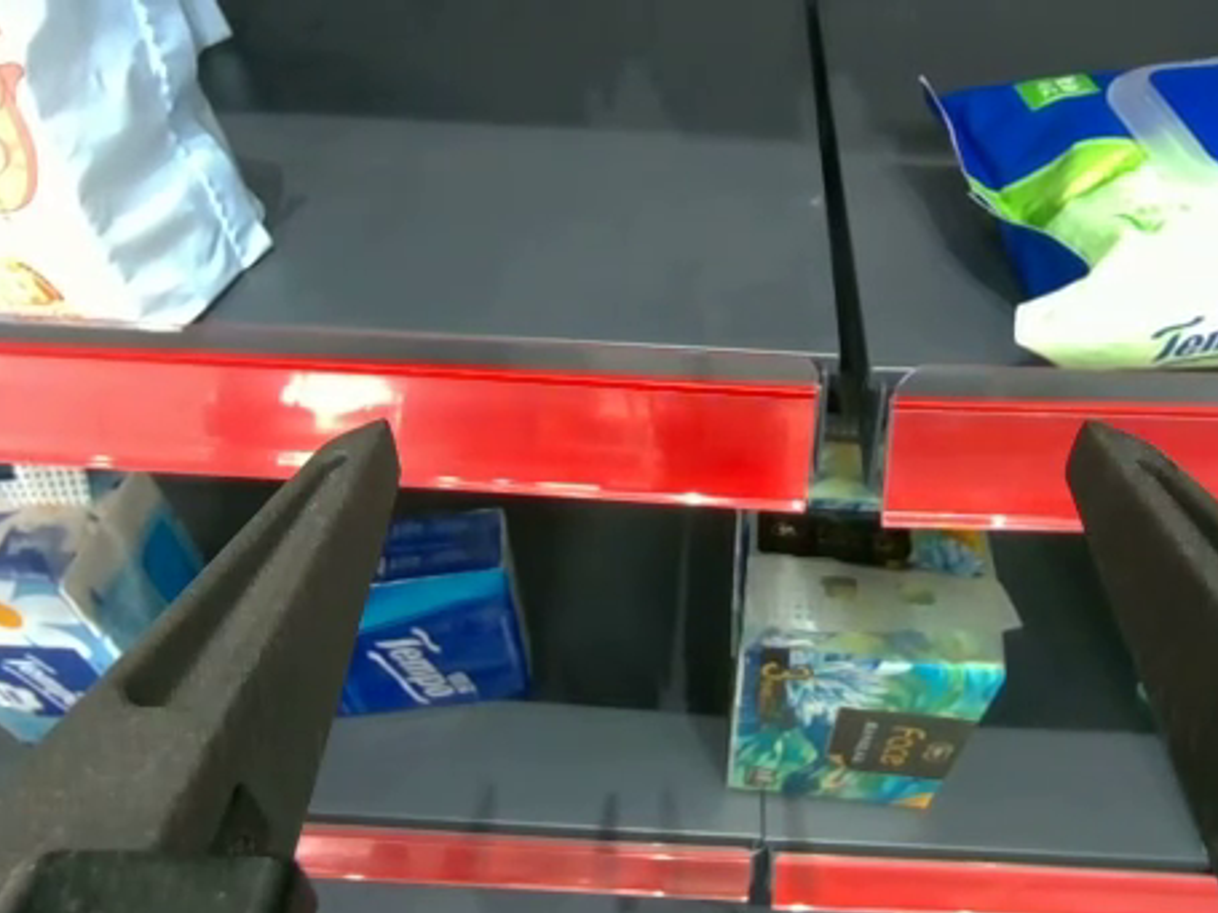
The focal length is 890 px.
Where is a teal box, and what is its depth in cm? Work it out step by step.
Location: (868, 643)
Edges: (736, 657), (1003, 674)
Span in the image = sqrt((1003 - 736)^2 + (674 - 657)^2) = 268 px
True span ≈ 13.4 cm
Distance from the camera = focal length * true span / span in the image = 890 * 13.4 / 268 = 44.5 cm
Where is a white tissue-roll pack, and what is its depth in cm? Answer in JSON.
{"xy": [30, 196], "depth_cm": 20.9}
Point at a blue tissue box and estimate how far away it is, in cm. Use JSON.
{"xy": [440, 643], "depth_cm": 56.4}
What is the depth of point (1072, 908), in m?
0.577
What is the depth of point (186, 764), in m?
0.072
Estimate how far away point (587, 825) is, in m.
0.572
